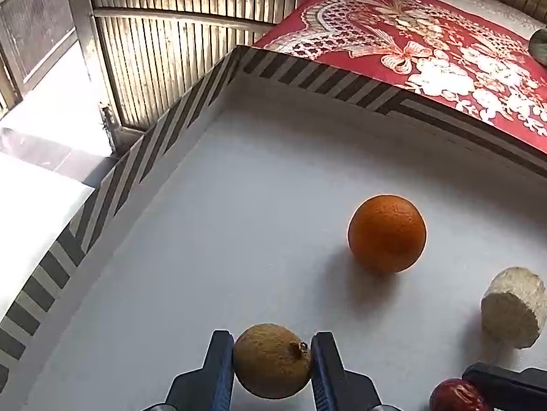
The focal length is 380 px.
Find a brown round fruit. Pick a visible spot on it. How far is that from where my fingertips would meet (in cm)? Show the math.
Where the fingertips would meet: at (269, 353), depth ≈ 13.1 cm
Brown round fruit: at (272, 361), depth ≈ 10.7 cm
Ahead = object depth − fingertip depth = 10.7 − 13.1 = -2.4 cm
Right of the fingertips ≈ 0.1 cm
Down from the fingertips ≈ -0.4 cm
Straight-line distance = √(ahead² + right² + down²) = √((-2.4)² + 0.1² + (-0.4)²) = 2.4 cm
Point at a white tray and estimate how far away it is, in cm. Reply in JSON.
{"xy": [275, 235], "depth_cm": 16.9}
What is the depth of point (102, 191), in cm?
13.6
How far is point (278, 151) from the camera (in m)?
0.195
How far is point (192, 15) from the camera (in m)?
0.748
